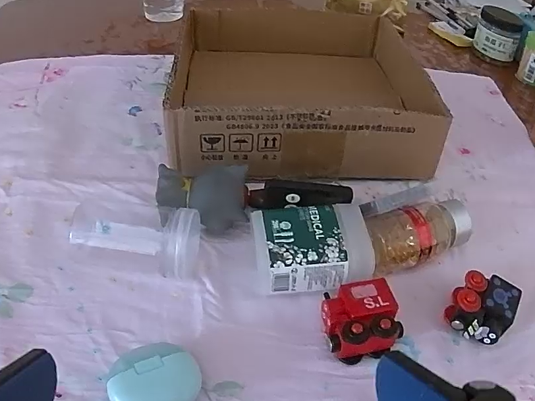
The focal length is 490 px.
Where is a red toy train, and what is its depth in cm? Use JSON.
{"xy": [360, 319], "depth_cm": 31.1}
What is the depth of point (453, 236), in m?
0.354
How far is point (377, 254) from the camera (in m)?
0.336
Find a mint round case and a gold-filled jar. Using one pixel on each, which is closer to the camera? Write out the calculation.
Mint round case: at (153, 381), depth ≈ 28.9 cm
Gold-filled jar: at (416, 229), depth ≈ 34.4 cm
Comparison: 28.9 < 34.4
Closer to the camera: mint round case
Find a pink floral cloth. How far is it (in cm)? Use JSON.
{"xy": [25, 256], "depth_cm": 37.8}
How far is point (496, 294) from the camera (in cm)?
32.0
